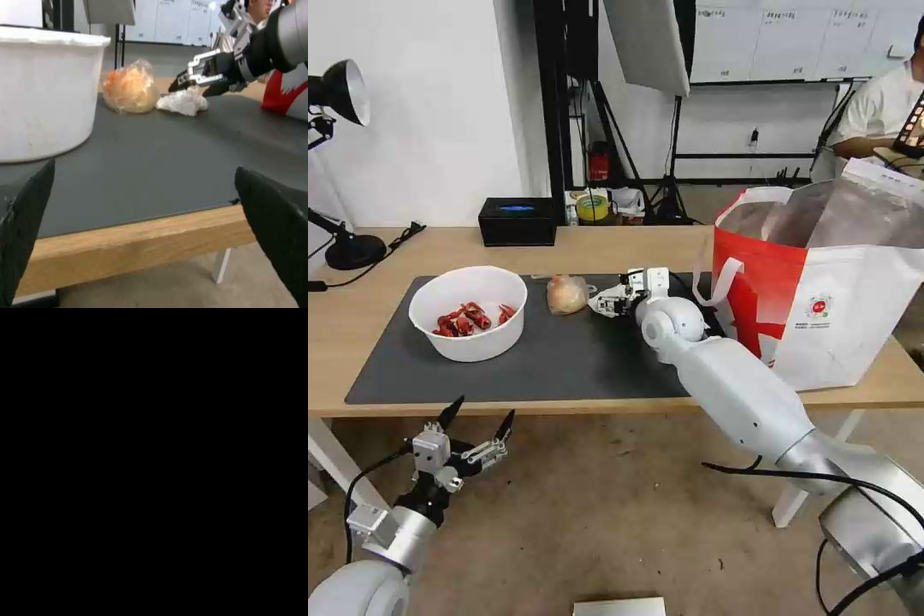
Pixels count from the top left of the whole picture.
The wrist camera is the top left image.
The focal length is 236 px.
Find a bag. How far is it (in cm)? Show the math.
Location: (131, 88)
Opposite edges: (103, 97), (155, 82)
Size in pixels = √((155 − 103)² + (97 − 82)²) = 54 px
Physical size ≈ 9.3 cm
Depth = focal length × physical size / size in pixels = 236 × 9.3 / 54 = 40.6 cm
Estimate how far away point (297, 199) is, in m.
0.090
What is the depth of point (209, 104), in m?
0.523
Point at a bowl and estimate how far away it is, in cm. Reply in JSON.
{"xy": [0, 90], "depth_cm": 19.3}
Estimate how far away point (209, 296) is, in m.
1.161
